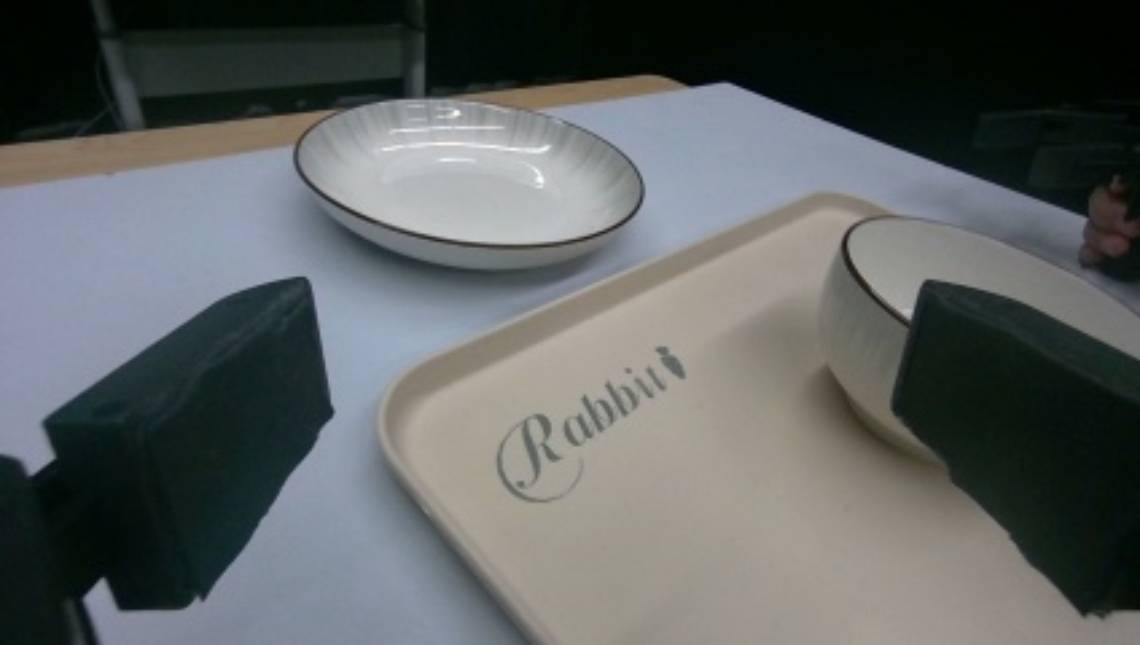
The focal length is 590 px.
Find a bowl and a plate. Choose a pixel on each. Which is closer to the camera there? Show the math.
Bowl: at (872, 310), depth ~ 19.4 cm
Plate: at (463, 173), depth ~ 35.6 cm
Comparison: 19.4 < 35.6
Closer to the camera: bowl
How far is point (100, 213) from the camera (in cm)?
27.2
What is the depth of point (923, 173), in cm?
52.9
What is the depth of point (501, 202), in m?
0.34
